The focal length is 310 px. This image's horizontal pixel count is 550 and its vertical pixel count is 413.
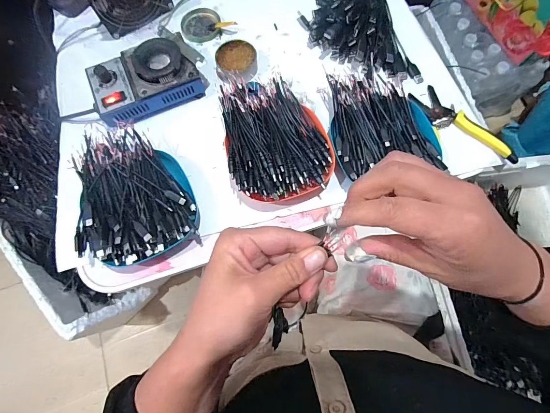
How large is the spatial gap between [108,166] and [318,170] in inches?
10.45

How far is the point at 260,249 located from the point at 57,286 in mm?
706

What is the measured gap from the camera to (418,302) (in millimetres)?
447

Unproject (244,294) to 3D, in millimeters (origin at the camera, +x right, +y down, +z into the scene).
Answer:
(-20, 56, 207)

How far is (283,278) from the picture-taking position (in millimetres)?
215

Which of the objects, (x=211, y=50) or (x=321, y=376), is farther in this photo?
(x=211, y=50)

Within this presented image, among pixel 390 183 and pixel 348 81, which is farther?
pixel 348 81

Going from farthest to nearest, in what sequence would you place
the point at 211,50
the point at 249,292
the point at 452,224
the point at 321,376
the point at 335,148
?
the point at 211,50 → the point at 335,148 → the point at 321,376 → the point at 249,292 → the point at 452,224

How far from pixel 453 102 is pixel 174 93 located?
16.49 inches

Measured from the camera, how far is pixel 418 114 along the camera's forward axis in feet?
1.39

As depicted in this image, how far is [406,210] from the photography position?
184 millimetres

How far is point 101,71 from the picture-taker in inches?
16.96

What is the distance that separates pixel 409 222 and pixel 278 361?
23.8 cm

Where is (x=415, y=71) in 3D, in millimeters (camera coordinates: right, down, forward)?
(221, -213, 466)

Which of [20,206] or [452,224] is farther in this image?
[20,206]

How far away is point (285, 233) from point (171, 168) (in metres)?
0.24

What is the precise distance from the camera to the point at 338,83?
1.379 feet

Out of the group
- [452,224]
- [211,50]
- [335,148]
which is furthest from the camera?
[211,50]

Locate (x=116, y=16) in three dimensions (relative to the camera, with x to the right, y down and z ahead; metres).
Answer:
(-0.255, -0.307, 0.482)

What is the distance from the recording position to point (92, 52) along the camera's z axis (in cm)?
50.0

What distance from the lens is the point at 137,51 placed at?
1.398 feet

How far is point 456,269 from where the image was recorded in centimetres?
19.8

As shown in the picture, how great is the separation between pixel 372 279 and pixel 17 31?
794 mm
